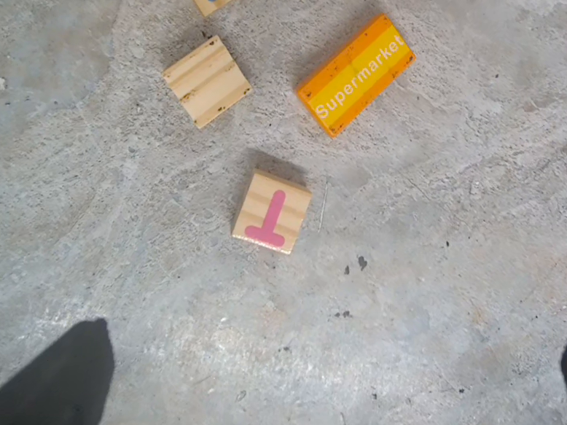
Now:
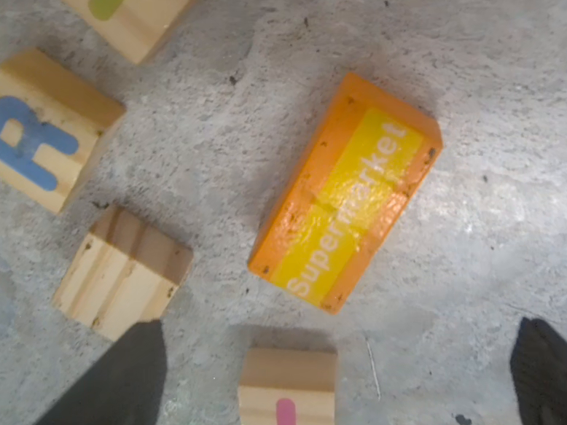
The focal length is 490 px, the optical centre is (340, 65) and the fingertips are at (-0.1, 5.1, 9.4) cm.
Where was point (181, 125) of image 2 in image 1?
[280, 7]
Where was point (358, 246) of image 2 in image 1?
[360, 98]
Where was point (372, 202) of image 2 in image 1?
[377, 74]
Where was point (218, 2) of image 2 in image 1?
out of view
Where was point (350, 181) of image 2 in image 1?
[371, 59]
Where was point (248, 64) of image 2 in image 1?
out of view
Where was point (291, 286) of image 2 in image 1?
[318, 110]
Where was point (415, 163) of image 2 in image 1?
[402, 62]
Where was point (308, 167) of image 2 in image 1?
[354, 44]
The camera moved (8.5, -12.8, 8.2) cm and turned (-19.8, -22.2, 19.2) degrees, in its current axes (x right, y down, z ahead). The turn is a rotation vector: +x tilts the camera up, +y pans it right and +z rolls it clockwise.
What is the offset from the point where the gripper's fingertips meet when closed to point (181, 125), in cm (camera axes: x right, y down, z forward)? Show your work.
In image 1: (280, 7)
Lens distortion: small
With the camera's turn undone = (280, 7) rotated by (19.8, 22.2, -19.2) degrees = (426, -189)
Disparity in y = -189 - 125 = -314 px
Pixels from centre = -189 - 65 = -254 px
Depth = (focal length · move down - pixels from centre · move ahead) / disparity = (490 · (-12.8) - (-254) · 8.2) / (-314) = (-6272 - (-2082.8)) / (-314) = -4189.2 / (-314) = 13.3 cm
Right of the camera = (x - centre x) · depth / focal length = (181 - 340) · 13.3 / 490 = -4.3 cm
Down from the camera = (y - centre y) · depth / focal length = (125 - 65) · 13.3 / 490 = 1.6 cm
Offset = (right, down, depth) - fingertips = (-4.3, 1.6, 13.3) - (-0.1, 5.1, 9.4) = (-4.2, -3.5, 3.9) cm
If I closed now, would that point be between the fingertips? no
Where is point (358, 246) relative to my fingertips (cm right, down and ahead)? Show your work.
In image 1: (360, 98)
Lens distortion: small
With the camera's turn undone = (360, 98) rotated by (19.8, 22.2, -19.2) degrees = (547, -125)
Disparity in y = -125 - 246 = -371 px
Pixels from centre = -125 - 65 = -190 px
Depth = (focal length · move down - pixels from centre · move ahead) / disparity = (490 · (-12.8) - (-190) · 8.2) / (-371) = (-6272 - (-1558)) / (-371) = -4714 / (-371) = 12.7 cm
Right of the camera ≈ 0.5 cm
Down from the camera ≈ 4.4 cm
Offset = (right, down, depth) - fingertips = (0.5, 4.4, 12.7) - (-0.1, 5.1, 9.4) = (0.6, -0.7, 3.3) cm
If I closed now, would that point be between the fingertips? no
